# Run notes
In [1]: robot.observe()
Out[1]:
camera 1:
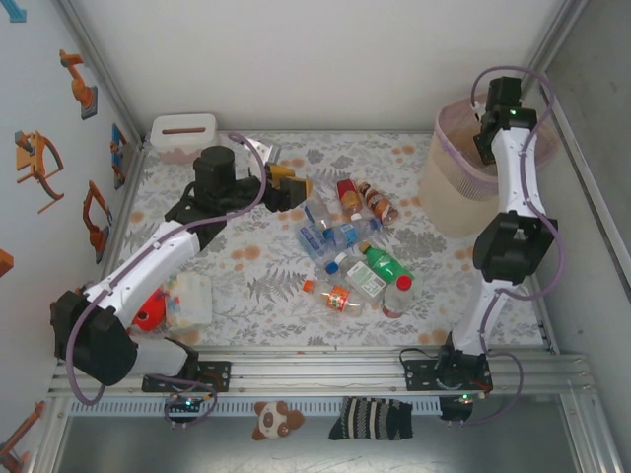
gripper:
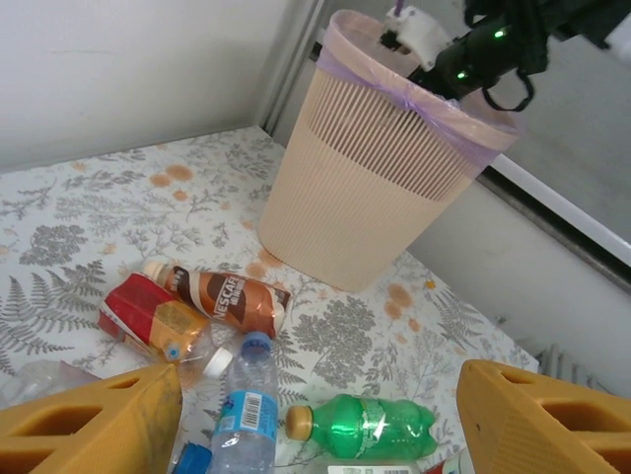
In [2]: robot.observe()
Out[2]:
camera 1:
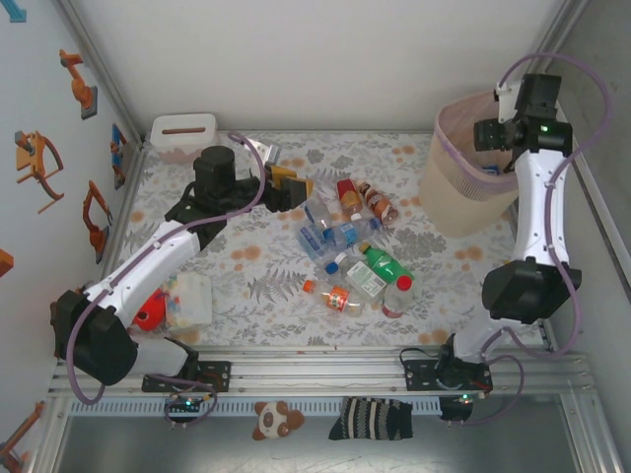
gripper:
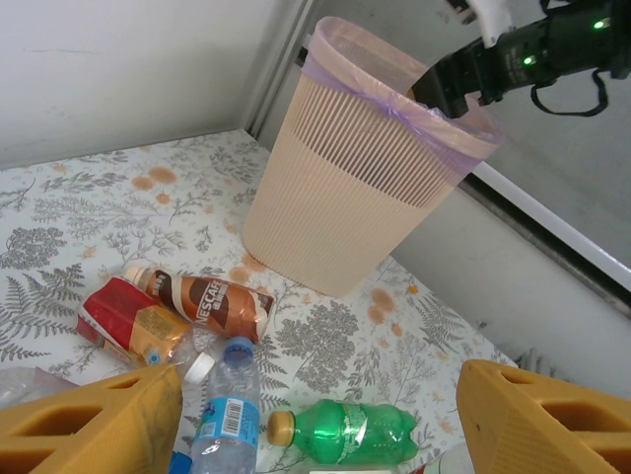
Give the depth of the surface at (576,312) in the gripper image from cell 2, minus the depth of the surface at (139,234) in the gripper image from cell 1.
22.8cm
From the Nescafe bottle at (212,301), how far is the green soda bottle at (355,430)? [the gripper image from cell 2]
19.3cm
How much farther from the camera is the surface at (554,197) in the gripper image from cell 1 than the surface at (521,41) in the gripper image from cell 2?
30.8cm
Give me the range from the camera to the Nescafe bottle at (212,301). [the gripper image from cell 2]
41.1cm
